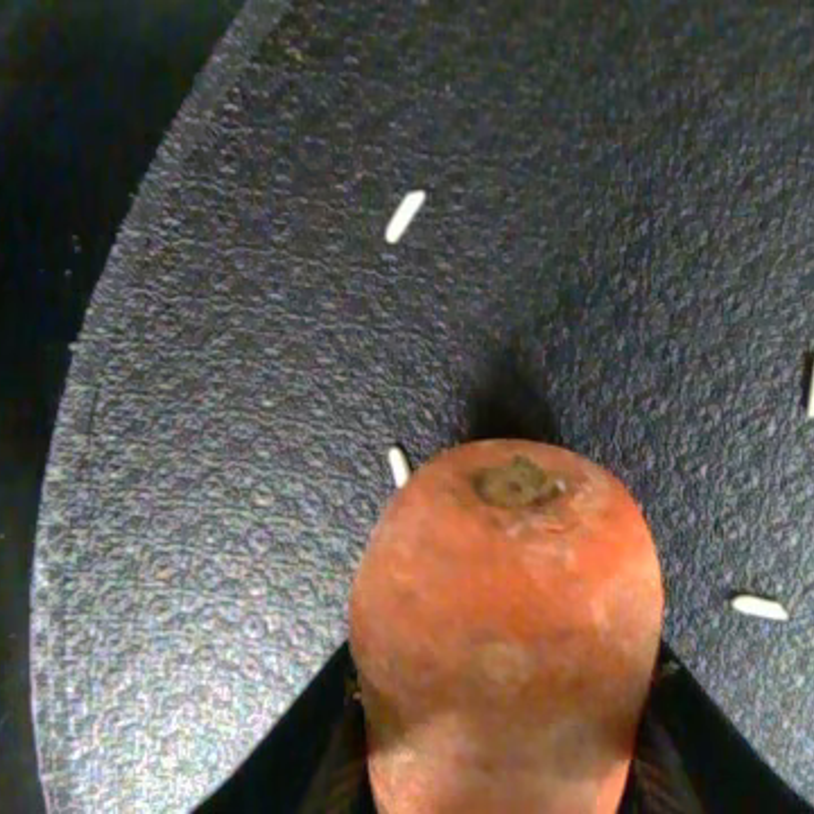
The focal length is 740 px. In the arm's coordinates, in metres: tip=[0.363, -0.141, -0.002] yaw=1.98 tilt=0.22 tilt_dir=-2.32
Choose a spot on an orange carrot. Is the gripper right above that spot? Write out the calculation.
Orange carrot: at (509, 577)
Where the gripper would land: (501, 668)
Offset right in the picture ~ 0.002 m
Offset up in the picture ~ 0.023 m
Picture right, in the arm's axes = (cos(yaw), sin(yaw)) = (cos(1.98), sin(1.98)) = (-0.398, 0.917)
Picture up, in the arm's axes = (-sin(yaw), cos(yaw)) = (-0.917, -0.398)
Move = offset right * picture right + offset up * picture up = 0.002 * (-0.398, 0.917) + 0.023 * (-0.917, -0.398) = (-0.022, -0.007) m
New position = tip + move = (0.363, -0.141) + (-0.022, -0.007) = (0.341, -0.148) m
Length of the move = sqrt((-0.022)**2 + (-0.007)**2) = 0.023 m
Lined up (within 0.02 m)? 0.023 >= 0.02, so no
